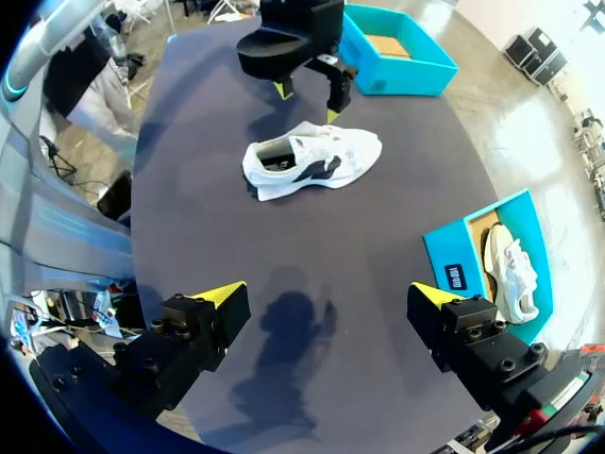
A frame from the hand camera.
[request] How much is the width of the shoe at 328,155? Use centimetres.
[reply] 12.2 centimeters or so.
